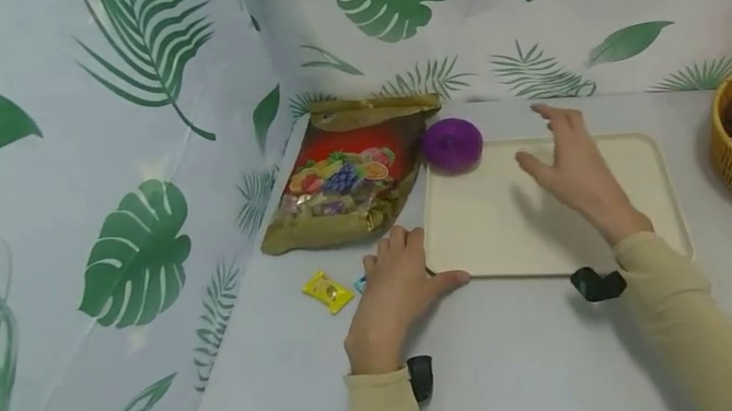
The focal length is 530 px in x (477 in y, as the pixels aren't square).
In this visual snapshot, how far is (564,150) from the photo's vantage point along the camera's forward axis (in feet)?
1.780

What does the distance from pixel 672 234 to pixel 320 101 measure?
534 mm

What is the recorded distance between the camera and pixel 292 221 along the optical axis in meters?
0.686

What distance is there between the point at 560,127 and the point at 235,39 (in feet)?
1.238

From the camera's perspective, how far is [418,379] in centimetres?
55.6

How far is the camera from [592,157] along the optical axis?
537mm

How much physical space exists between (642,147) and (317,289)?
46.0 cm

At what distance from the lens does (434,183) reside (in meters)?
0.717

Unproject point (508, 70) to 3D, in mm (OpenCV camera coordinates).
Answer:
(203, -213, 720)

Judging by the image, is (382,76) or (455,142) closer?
(455,142)

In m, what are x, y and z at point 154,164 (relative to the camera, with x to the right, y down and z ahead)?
(-0.187, -0.042, 0.489)

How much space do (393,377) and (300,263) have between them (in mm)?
241

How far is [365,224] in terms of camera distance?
2.123 feet

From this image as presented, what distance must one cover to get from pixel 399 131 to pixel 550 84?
23.8 cm

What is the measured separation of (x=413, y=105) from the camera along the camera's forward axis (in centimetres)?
73.6

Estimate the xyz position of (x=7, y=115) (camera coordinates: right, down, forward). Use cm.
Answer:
(-22.3, -6.4, 34.7)

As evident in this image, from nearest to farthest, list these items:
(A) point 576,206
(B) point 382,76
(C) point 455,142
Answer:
(A) point 576,206, (C) point 455,142, (B) point 382,76

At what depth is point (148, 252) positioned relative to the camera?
0.487 m

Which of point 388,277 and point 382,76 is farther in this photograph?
point 382,76

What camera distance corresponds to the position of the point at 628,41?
0.620 metres

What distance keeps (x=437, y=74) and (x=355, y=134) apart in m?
0.157

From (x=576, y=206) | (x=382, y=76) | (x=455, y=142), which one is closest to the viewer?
(x=576, y=206)

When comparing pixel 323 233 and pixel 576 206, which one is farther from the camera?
pixel 323 233
